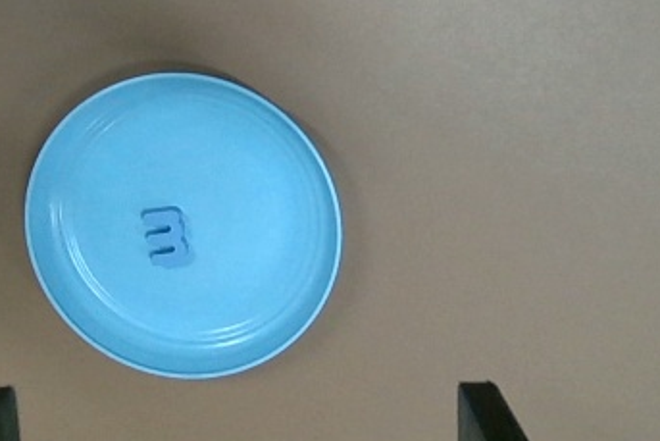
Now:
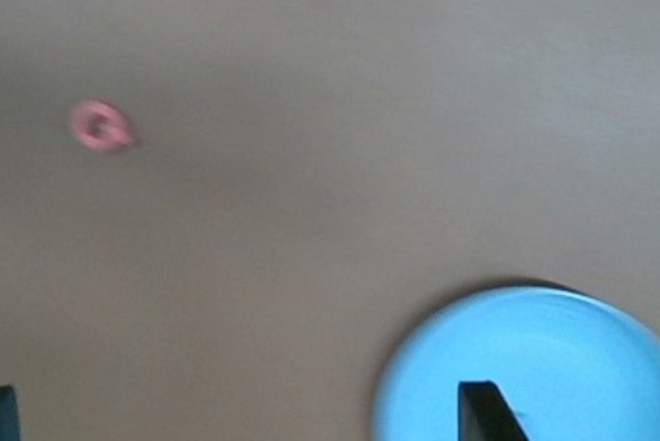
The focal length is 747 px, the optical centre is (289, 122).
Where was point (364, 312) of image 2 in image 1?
[36, 74]
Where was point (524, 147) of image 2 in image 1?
out of view
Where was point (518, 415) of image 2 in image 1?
[176, 209]
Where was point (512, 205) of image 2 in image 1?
out of view
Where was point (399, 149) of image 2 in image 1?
out of view
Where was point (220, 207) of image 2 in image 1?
out of view
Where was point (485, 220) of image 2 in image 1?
out of view
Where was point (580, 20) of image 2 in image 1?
out of view
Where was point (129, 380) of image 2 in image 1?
out of view
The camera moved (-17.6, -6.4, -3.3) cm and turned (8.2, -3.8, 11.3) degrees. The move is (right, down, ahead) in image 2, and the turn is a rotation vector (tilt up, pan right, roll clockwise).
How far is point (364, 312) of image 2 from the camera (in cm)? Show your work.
Same point in image 1: (36, 74)
Lens distortion: small
With the camera's turn undone = (36, 74) rotated by (-8.2, 3.8, -11.3) degrees = (95, 225)
Parallax in x = 95 - 364 = -269 px
Pixels from centre = 95 - 289 = -194 px
Depth = (focal length * move right - pixels from centre * move ahead) / parallax = (747 * (-17.6) - (-194) * (-3.3)) / (-269) = (-13147.2 - 640.2) / (-269) = -13787.4 / (-269) = 51.3 cm
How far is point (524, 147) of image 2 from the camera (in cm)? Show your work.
Same point in image 1: out of view, so can't triangulate
Estimated depth ≈ 48.7 cm
